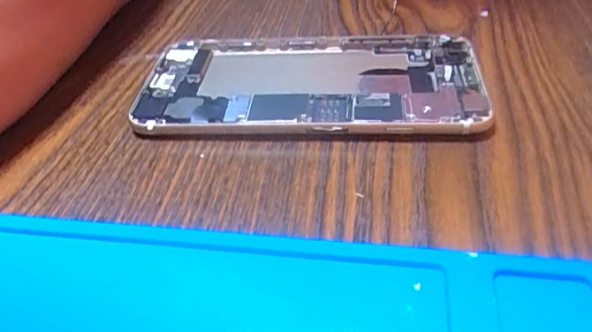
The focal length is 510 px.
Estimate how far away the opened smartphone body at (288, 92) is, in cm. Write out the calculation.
Edges: (134, 98), (489, 96)
Actual size ≈ 14.6 cm
Apparent size = sqrt((489 - 134)^2 + (98 - 96)^2) = 355 px
Distance from the camera = focal length * actual size / apparent size = 510 * 14.6 / 355 = 21.0 cm
